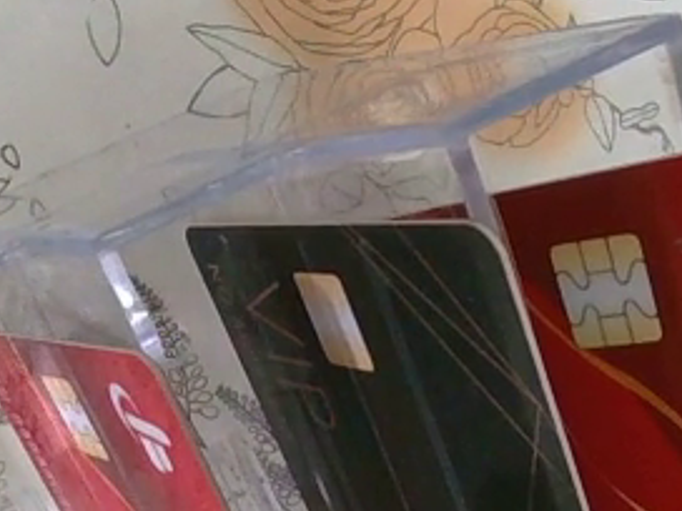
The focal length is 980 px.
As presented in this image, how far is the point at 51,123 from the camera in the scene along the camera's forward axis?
156 mm

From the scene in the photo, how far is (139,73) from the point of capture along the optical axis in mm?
161

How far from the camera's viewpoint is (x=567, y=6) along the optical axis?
193 millimetres

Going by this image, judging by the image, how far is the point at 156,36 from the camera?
16.2 centimetres

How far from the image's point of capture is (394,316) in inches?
3.45

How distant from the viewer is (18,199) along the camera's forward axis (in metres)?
0.15

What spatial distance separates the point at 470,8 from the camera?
185 millimetres

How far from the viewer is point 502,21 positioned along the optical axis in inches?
7.38
